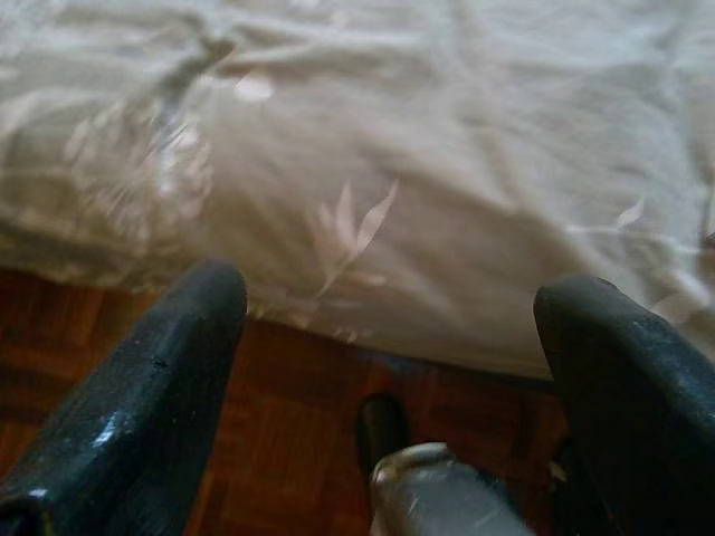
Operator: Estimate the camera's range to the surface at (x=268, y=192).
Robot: About 9.6 inches
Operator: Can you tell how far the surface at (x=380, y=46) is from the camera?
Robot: About 9.8 inches
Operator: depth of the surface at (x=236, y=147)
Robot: About 9.6 inches
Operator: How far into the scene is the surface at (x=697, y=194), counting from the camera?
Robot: About 9.5 inches
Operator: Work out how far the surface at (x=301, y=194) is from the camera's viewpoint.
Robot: About 9.6 inches
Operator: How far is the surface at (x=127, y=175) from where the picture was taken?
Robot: About 9.7 inches
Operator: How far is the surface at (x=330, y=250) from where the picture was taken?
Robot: About 9.9 inches
